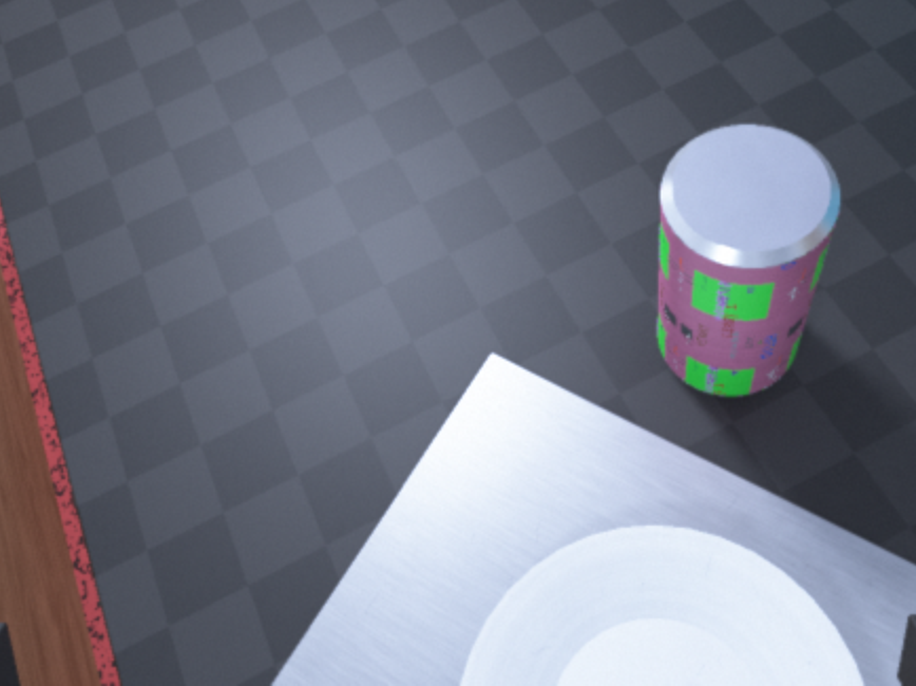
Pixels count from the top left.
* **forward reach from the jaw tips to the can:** 23.4 centimetres
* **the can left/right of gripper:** right
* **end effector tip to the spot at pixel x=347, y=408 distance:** 36.2 centimetres
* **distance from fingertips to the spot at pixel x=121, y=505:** 39.2 centimetres
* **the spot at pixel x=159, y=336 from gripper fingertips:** 42.9 centimetres
